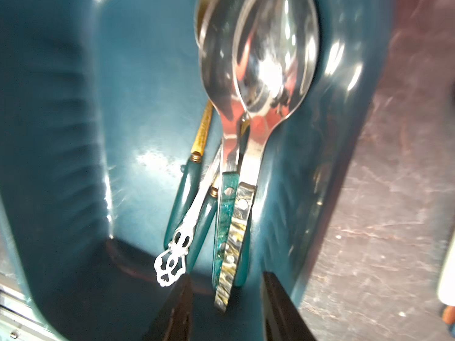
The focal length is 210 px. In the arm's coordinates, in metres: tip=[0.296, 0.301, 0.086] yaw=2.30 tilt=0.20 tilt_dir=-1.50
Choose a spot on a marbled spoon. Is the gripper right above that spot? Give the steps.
Marbled spoon: at (236, 236)
Going straight down, the gripper lands at: (238, 222)
Gap right in the image ~ -0.001 m
Gap up in the image ~ -0.011 m
Image right, in the arm's axes = (cos(yaw), sin(yaw)) = (cos(2.30), sin(2.30)) = (-0.666, 0.746)
Image up, in the arm's axes = (-sin(yaw), cos(yaw)) = (-0.746, -0.666)
Move = gap right * image right + gap up * image up = -0.001 * (-0.666, 0.746) + (-0.011) * (-0.746, -0.666) = (0.009, 0.007) m
Target = tip + move = (0.296, 0.301) + (0.009, 0.007) = (0.305, 0.308) m
Distance to move = sqrt(0.009**2 + 0.007**2) = 0.011 m
Lined up (within 0.02 m)? 0.011 < 0.02, so yes
